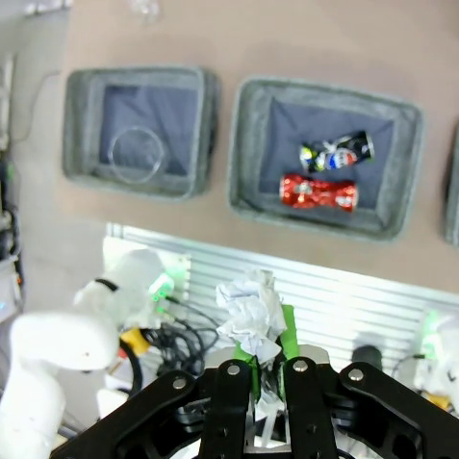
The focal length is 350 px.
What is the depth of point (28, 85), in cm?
167.4
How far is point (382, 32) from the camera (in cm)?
48.8
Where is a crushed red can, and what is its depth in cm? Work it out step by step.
Location: (301, 192)
Edge pixels: (280, 189), (357, 196)
Size in pixels = sqrt((357 - 280)^2 + (196 - 189)^2) = 77 px
True size ≈ 12.2 cm
Depth = focal length * true size / size in pixels = 350 * 12.2 / 77 = 55.5 cm
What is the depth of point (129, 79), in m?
0.59
